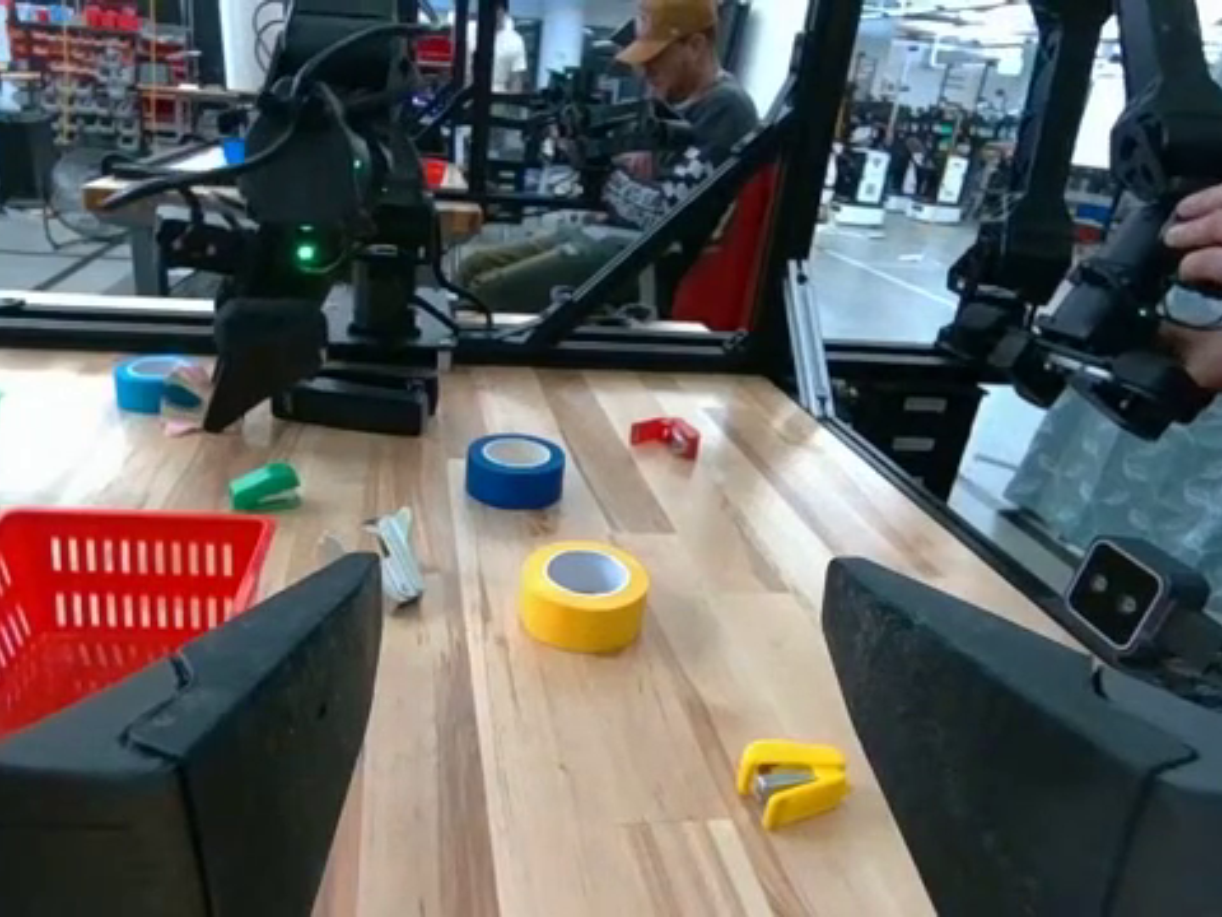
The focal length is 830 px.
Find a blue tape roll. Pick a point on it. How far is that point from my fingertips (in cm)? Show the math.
Where the fingertips would meet: pixel (612, 609), depth ≈ 11.0 cm
Blue tape roll: pixel (515, 462), depth ≈ 52.2 cm
Ahead = object depth − fingertip depth = 52.2 − 11.0 = 41.2 cm
Right of the fingertips ≈ -2.3 cm
Down from the fingertips ≈ -2.1 cm
Distance = √(ahead² + right² + down²) = √(41.2² + (-2.3)² + (-2.1)²) = 41.3 cm
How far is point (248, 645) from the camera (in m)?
0.079
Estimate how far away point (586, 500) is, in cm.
53.9
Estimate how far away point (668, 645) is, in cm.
39.9
